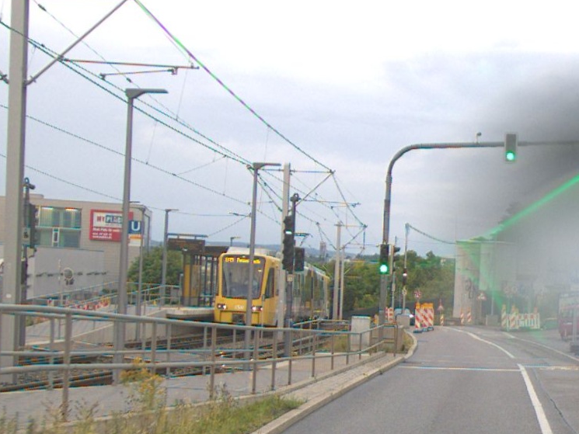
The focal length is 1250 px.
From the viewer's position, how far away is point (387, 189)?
41.2 m

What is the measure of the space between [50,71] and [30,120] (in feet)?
3.45

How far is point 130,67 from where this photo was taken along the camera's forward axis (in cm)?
2484

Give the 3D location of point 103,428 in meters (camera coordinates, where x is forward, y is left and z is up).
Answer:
(10.96, 1.57, -1.72)

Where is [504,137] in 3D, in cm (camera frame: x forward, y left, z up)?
(4094, -703, 251)

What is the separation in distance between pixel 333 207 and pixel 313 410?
1547 inches

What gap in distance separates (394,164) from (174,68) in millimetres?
17542

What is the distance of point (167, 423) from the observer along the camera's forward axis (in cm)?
1242

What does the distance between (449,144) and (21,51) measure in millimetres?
19188

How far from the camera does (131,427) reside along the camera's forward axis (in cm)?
1141

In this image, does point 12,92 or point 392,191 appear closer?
point 12,92

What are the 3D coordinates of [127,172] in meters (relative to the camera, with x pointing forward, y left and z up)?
(19.52, 2.41, 0.62)

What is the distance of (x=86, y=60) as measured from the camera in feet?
82.3

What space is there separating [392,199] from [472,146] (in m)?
3.14

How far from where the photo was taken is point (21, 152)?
82.4 feet

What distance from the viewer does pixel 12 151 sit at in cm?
2511

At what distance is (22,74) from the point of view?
2511 cm

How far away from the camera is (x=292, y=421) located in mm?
15666

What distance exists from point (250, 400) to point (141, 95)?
5.25 m
